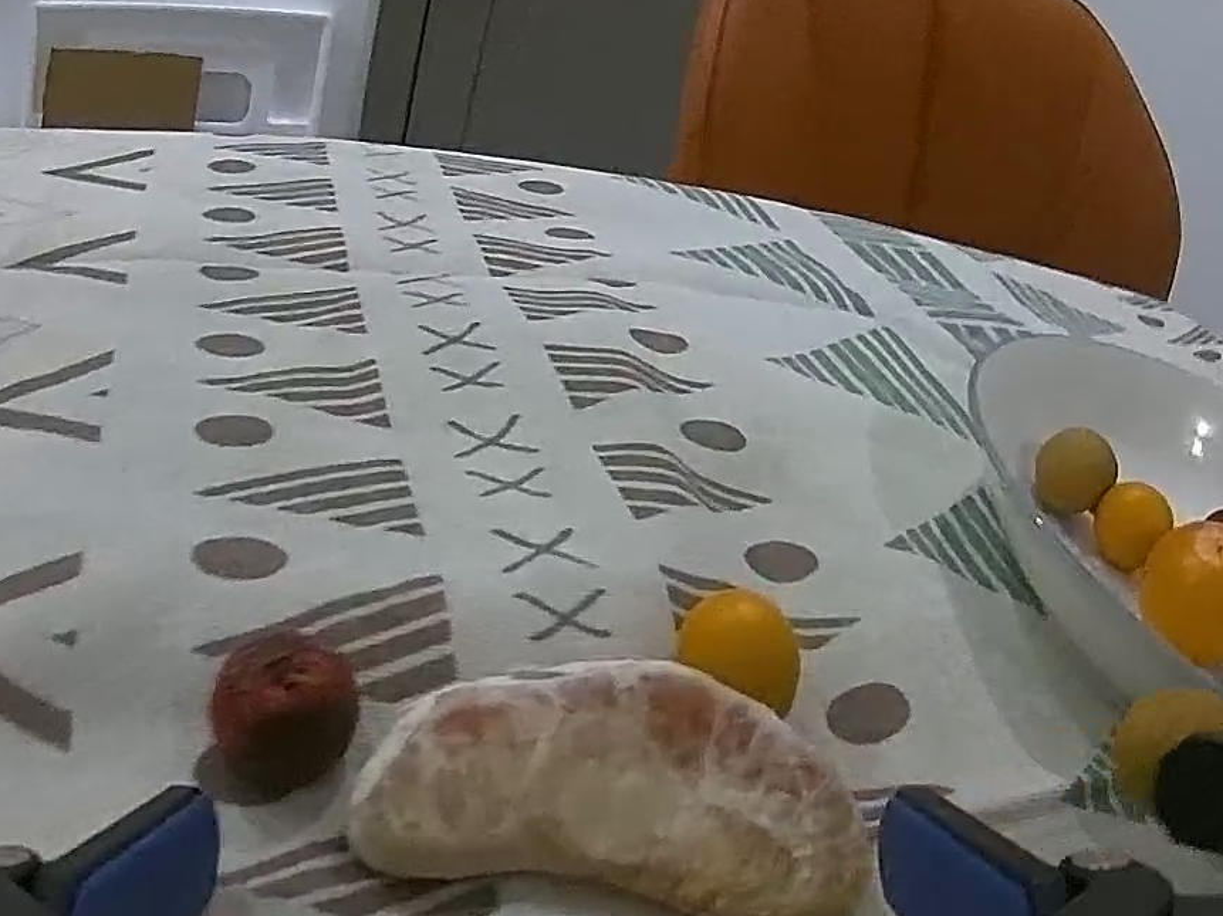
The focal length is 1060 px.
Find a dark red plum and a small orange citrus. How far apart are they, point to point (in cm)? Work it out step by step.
Dark red plum: at (283, 713), depth ≈ 16.5 cm
Small orange citrus: at (740, 645), depth ≈ 19.7 cm
Difference in the image plane ≈ 7.9 cm
Depth difference = 19.7 - 16.5 = 3.2 cm
Total distance = √(difference in the image plane² + depth difference²) = √(7.9² + 3.2²) = 8.5 cm
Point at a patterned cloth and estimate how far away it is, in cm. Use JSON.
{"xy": [141, 448], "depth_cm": 22.7}
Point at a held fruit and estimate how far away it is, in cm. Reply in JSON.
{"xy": [1168, 736], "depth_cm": 14.9}
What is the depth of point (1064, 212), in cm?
75.3
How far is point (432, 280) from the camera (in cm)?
32.8
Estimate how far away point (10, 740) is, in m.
0.161
